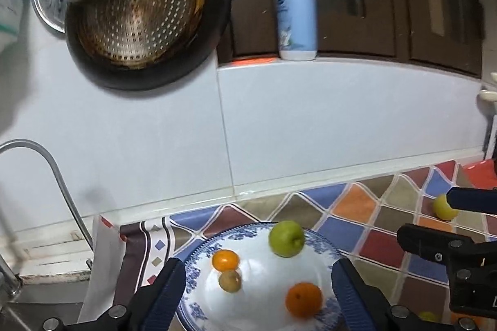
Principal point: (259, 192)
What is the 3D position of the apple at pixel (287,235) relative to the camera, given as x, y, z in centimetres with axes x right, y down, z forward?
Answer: [3.7, 5.0, 31.9]
